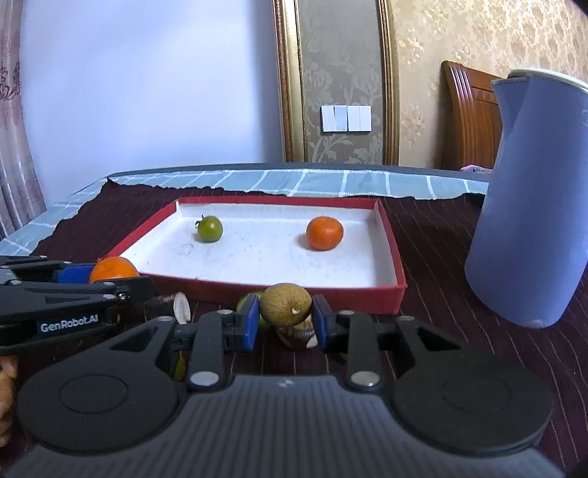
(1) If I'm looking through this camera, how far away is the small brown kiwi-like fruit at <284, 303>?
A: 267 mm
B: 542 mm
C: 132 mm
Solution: C
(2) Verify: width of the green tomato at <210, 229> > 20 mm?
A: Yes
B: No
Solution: A
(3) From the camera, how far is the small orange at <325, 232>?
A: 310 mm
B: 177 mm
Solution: A
